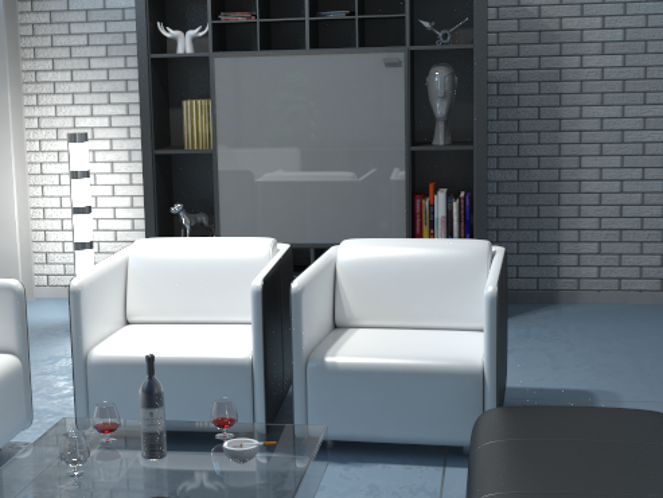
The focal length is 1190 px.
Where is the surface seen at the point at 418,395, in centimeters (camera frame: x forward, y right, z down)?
(435, 32, 53)

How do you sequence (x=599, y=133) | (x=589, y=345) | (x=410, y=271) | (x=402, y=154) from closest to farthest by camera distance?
1. (x=410, y=271)
2. (x=589, y=345)
3. (x=402, y=154)
4. (x=599, y=133)

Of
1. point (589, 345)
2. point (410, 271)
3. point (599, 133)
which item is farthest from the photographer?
point (599, 133)

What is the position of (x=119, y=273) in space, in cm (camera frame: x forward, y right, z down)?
(502, -90, 11)

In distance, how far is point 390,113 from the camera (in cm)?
652

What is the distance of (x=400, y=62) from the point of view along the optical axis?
6.47 meters

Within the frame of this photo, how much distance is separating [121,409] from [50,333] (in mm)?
2168

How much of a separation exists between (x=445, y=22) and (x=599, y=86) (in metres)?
0.97

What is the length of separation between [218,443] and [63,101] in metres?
4.20

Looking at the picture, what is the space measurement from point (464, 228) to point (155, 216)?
1752 millimetres

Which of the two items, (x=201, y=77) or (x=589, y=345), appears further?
(x=201, y=77)

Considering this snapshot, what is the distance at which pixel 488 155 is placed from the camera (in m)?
7.07

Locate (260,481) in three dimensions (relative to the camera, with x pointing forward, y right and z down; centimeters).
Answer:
(334, -20, 65)

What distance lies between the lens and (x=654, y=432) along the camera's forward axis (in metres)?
3.60

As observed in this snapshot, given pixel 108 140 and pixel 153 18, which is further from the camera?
pixel 108 140

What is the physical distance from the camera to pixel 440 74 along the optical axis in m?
6.54

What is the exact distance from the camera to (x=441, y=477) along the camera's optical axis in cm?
423

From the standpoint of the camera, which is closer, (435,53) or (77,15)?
(435,53)

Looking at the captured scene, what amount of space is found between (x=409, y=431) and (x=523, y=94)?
3147 mm

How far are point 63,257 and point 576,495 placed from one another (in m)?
5.06

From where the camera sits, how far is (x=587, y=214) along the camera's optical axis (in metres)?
7.05

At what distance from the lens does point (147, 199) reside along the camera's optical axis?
6768 mm

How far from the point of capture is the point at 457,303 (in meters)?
4.86
